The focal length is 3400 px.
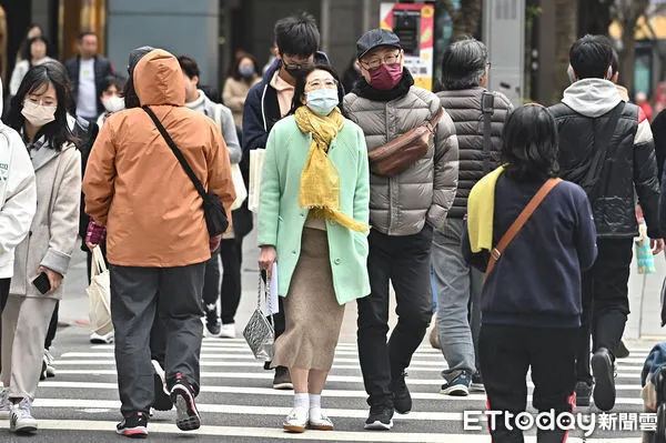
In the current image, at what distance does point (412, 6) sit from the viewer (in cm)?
3416

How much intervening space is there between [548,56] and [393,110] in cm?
4434

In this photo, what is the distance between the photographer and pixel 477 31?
143 ft

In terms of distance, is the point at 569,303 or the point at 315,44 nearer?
the point at 569,303

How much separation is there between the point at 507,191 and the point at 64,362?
9343 mm

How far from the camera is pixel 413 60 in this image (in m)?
34.0

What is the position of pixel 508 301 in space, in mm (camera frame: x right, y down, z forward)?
(726, 330, 14023)

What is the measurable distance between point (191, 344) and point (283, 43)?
3.36 m

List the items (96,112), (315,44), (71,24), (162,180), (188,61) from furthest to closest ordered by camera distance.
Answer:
(71,24) → (96,112) → (188,61) → (315,44) → (162,180)

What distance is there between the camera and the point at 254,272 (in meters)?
34.7

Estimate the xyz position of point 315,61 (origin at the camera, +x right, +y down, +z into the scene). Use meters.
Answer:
(-0.10, -0.93, 19.86)

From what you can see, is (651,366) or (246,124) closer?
(651,366)

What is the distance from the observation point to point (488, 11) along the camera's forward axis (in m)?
34.6

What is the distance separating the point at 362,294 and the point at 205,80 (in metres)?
25.8

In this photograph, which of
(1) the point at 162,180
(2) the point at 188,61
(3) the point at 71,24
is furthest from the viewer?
(3) the point at 71,24

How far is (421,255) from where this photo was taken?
704 inches

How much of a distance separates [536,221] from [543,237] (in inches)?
2.8

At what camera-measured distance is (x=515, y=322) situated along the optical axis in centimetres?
1402

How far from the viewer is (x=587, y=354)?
1920 centimetres

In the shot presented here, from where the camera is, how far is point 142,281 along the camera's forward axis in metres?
16.7

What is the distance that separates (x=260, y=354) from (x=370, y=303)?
0.78 m

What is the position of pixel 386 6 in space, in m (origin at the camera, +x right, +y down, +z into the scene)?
(0.54, -2.16, 34.06)

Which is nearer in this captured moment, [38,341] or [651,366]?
[651,366]
